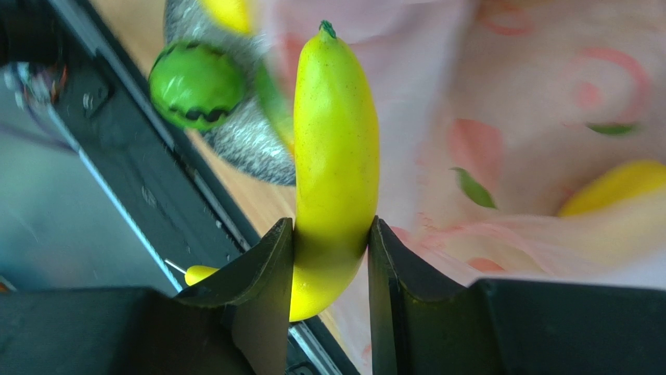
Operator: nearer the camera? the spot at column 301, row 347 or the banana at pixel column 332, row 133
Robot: It looks like the banana at pixel column 332, row 133 is nearer.
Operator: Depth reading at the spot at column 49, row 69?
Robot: Its depth is about 41.8 cm.
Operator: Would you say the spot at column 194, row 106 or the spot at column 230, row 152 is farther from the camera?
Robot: My answer is the spot at column 230, row 152.
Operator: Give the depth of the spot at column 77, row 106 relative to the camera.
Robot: The camera is 43.3 cm from the spot at column 77, row 106.
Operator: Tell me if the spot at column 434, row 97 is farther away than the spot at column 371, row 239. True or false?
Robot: True.
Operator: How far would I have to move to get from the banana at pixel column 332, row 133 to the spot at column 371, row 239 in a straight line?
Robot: Roughly 4.4 cm.
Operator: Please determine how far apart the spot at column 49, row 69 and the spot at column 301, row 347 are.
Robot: approx 47.4 cm
